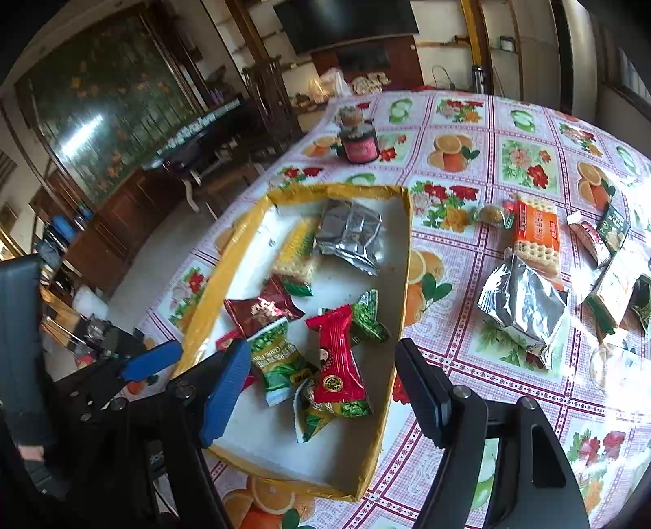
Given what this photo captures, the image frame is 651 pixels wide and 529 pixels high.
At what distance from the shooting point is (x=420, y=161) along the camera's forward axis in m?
0.328

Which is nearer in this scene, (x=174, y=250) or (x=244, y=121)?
(x=244, y=121)

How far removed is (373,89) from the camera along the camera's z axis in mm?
1711

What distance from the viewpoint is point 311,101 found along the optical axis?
6.635 ft

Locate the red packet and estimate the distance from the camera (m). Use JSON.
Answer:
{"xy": [337, 361], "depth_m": 0.159}

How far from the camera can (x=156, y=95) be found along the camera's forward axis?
1835mm

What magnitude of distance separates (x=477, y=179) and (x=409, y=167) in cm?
10.0

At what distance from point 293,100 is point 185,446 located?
289.6 cm

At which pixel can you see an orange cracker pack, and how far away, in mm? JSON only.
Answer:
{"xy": [534, 232], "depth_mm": 178}

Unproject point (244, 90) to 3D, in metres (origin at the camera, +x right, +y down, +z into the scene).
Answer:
(-0.973, -2.290, 2.388)

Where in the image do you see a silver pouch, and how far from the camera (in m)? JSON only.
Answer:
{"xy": [525, 305], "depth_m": 0.149}

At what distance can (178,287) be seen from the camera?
319 millimetres

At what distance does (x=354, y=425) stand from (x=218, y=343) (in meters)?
0.156

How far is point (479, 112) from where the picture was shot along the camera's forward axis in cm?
30.0

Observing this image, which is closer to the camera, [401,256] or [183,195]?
[401,256]

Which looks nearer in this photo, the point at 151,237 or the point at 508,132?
the point at 508,132

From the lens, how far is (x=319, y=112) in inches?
75.99

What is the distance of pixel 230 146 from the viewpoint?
171.7cm

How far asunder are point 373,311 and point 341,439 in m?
0.106

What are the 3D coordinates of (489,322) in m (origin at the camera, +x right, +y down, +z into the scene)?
(0.140, 0.040, 0.174)
